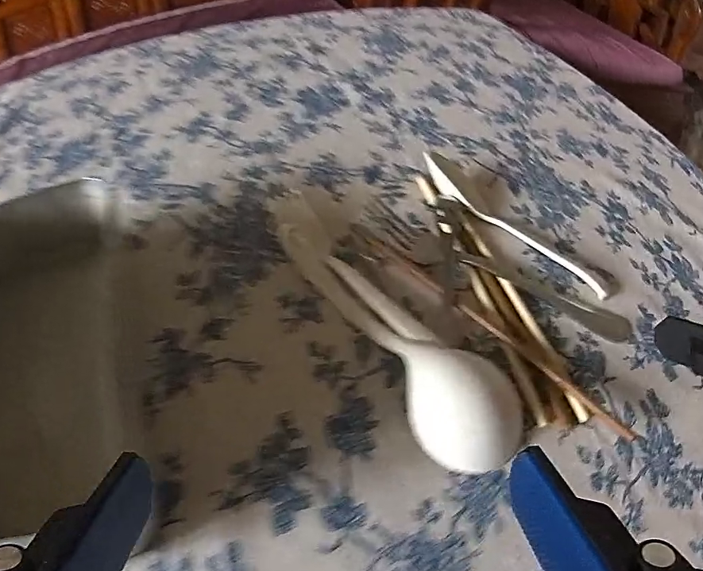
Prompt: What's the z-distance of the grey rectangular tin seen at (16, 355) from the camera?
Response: 9.2 in

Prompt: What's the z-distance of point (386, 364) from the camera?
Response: 9.6 in

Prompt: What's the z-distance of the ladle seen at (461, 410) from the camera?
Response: 8.0 in

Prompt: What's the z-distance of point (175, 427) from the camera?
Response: 8.5 in

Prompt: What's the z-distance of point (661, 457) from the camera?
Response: 8.2 in

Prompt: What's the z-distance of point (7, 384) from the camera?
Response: 8.7 in

